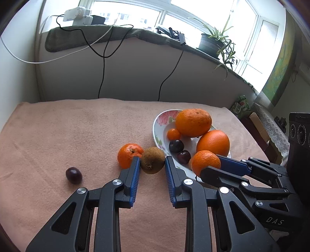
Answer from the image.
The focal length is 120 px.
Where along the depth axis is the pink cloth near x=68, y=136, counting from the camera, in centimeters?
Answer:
17.5cm
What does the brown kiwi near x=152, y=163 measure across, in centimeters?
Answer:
2.4cm
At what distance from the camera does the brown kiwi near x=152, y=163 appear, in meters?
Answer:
0.116m
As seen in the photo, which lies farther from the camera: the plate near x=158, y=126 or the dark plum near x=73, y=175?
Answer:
The plate
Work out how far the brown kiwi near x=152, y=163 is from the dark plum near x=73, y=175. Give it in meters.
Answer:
0.106m
